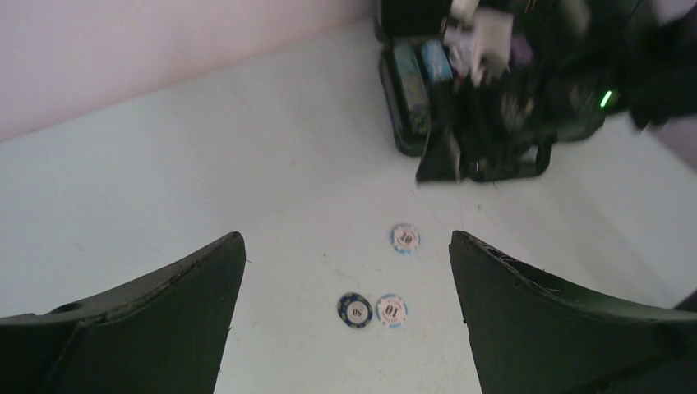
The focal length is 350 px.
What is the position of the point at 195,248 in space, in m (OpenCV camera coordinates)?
(-0.214, 0.069, 0.486)

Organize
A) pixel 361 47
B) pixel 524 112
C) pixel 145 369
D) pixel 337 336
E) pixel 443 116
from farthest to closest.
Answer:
pixel 361 47
pixel 337 336
pixel 443 116
pixel 524 112
pixel 145 369

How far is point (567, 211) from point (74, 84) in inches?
30.98

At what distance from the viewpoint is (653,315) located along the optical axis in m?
0.062

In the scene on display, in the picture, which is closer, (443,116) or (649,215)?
(443,116)

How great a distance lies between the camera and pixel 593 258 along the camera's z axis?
19.90 inches

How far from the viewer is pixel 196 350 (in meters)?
0.103

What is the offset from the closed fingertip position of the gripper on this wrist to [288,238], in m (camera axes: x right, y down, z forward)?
(-0.087, 0.039, 0.350)

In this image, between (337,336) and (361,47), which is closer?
(337,336)

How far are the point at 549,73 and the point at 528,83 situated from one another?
1.9 cm

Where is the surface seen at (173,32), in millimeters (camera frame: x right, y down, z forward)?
(-281, -264, 557)

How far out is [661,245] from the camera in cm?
52.0

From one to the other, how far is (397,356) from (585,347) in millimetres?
408

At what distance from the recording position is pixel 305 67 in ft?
2.130

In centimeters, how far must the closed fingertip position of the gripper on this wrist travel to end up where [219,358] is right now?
6.4

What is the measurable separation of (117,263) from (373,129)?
42.5cm

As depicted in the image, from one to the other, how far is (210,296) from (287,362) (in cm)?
35.8

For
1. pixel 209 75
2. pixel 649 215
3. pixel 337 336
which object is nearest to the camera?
pixel 337 336

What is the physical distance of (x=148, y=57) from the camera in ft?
1.865

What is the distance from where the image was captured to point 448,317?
46.0cm

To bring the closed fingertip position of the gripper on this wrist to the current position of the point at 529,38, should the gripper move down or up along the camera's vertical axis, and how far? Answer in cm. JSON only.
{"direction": "up", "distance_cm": 13.6}

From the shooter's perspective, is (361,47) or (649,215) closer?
(649,215)

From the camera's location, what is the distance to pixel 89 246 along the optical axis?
1.579 ft

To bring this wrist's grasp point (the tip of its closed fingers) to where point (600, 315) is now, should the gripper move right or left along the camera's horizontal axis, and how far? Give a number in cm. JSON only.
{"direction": "right", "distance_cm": 4.7}

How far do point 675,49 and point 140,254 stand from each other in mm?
578

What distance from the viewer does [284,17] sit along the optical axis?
63.6 centimetres

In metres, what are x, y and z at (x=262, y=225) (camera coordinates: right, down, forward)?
(-0.126, 0.039, 0.506)
